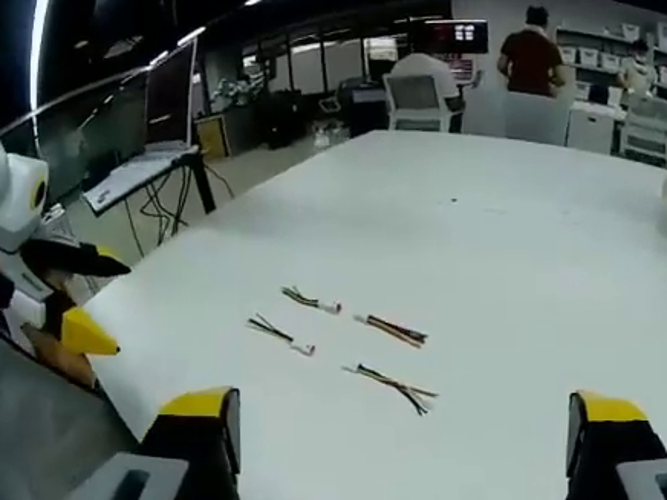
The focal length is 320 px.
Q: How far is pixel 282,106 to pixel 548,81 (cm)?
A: 418.4 centimeters
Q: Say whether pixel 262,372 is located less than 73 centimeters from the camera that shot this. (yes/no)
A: yes
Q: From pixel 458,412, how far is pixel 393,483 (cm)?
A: 8.3 centimeters
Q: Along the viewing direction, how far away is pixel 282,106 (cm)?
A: 500.3 centimeters
